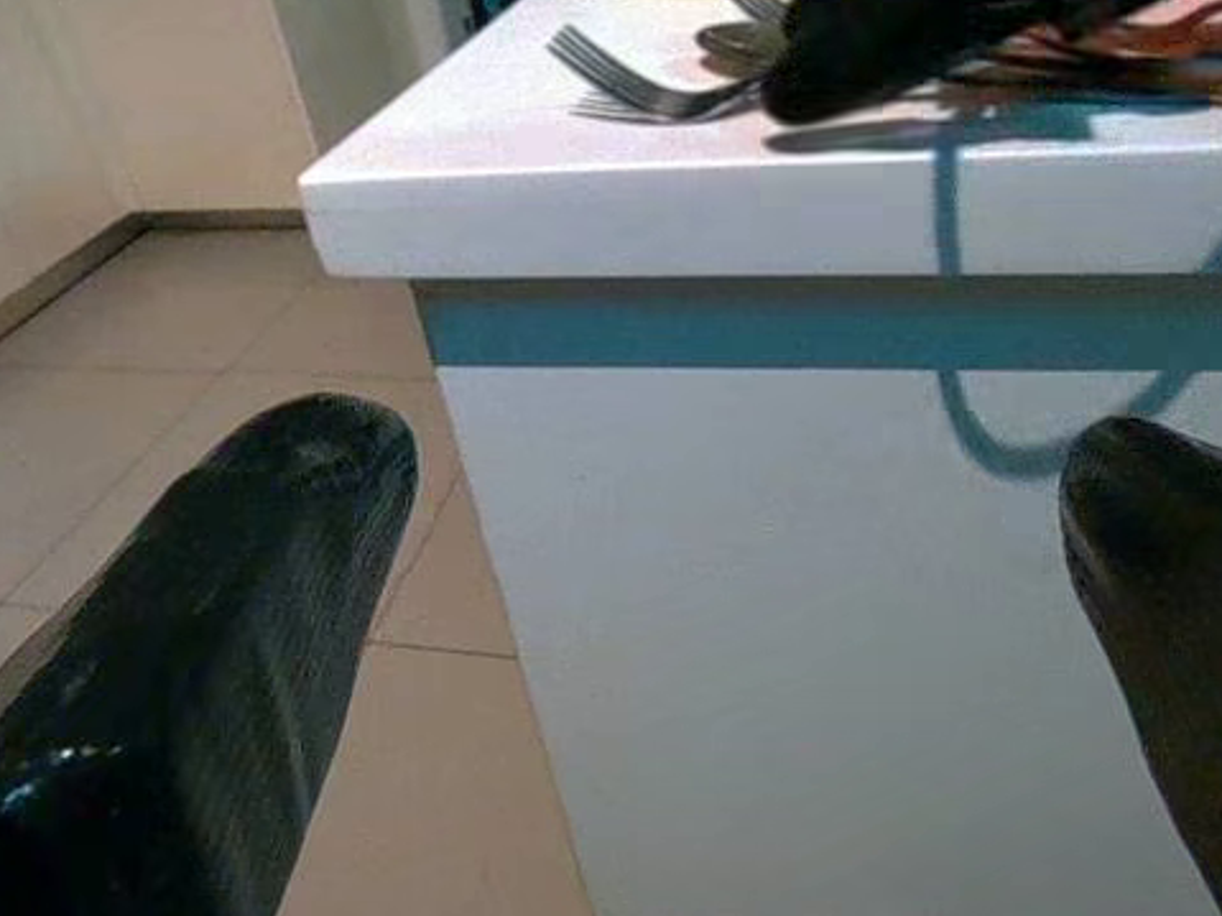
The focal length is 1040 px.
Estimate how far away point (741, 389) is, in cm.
33.0
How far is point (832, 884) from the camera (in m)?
0.48
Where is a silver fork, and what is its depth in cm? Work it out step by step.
Location: (669, 103)
Edge pixels: (553, 55), (730, 106)
Size in pixels = sqrt((730 - 553)^2 + (106 - 55)^2) = 184 px
Real size ≈ 5.8 cm
Depth = focal length * real size / size in pixels = 1040 * 5.8 / 184 = 32.8 cm
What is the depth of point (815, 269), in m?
0.28
